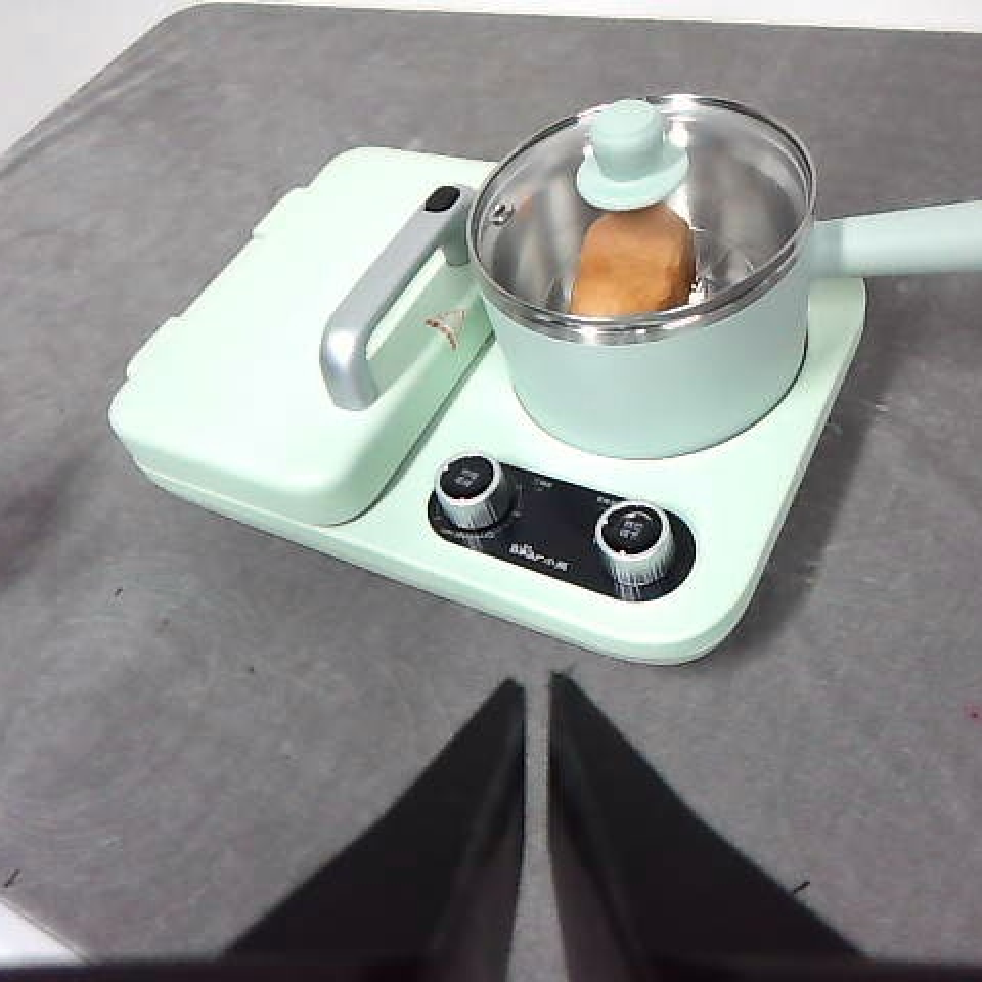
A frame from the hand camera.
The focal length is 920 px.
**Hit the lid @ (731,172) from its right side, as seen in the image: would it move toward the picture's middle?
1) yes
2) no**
1)

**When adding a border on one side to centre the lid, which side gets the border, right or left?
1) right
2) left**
1)

